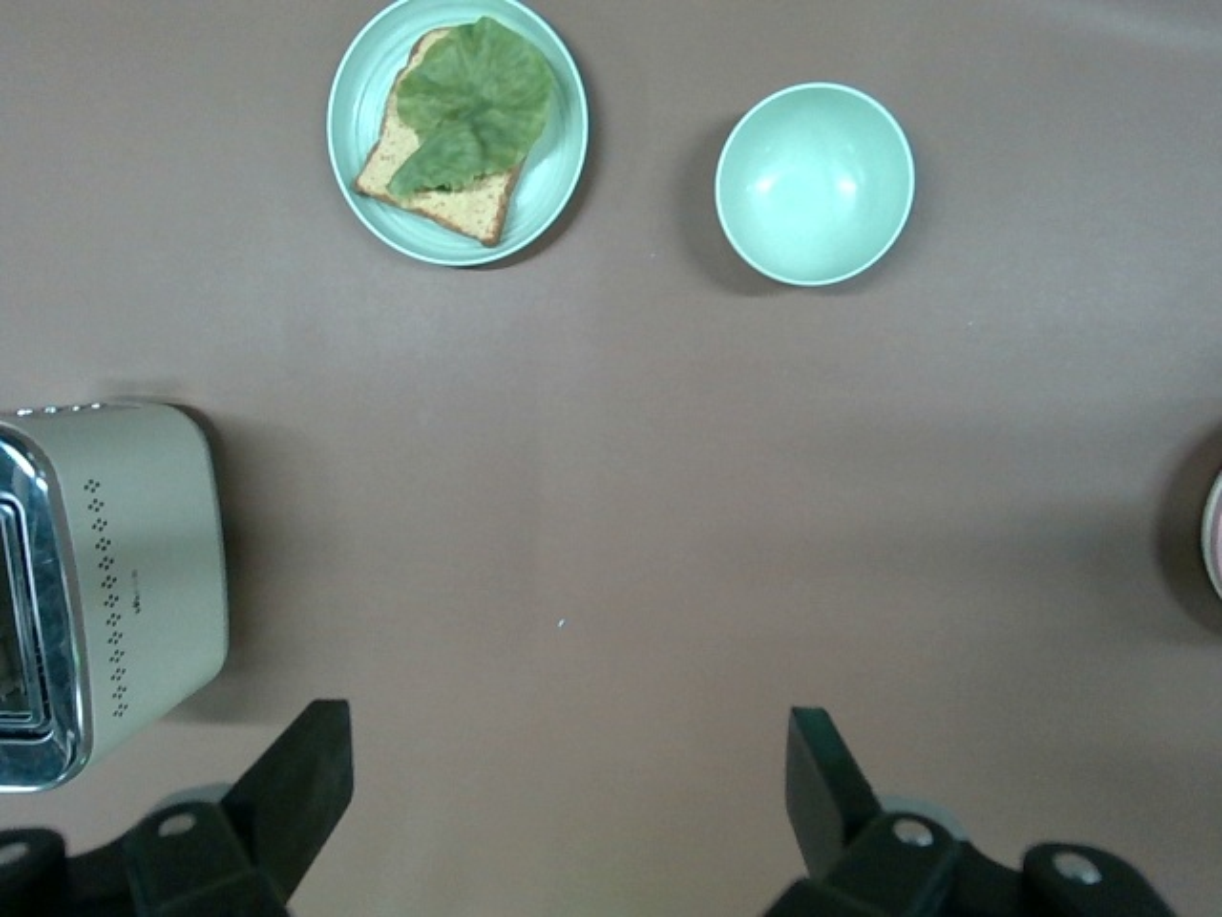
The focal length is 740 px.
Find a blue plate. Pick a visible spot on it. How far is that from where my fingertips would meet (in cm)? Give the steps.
Where the fingertips would meet: pixel (570, 746), depth ≈ 16.4 cm
Blue plate: pixel (375, 58), depth ≈ 55.5 cm
Ahead = object depth - fingertip depth = 55.5 - 16.4 = 39.1 cm
Right of the fingertips ≈ -17.2 cm
Down from the fingertips ≈ -37.1 cm
Total distance = √(ahead² + right² + down²) = √(39.1² + (-17.2)² + (-37.1)²) = 56.6 cm
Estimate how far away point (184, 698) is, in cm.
60.1
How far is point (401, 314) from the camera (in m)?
0.595
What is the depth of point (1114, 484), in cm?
57.5
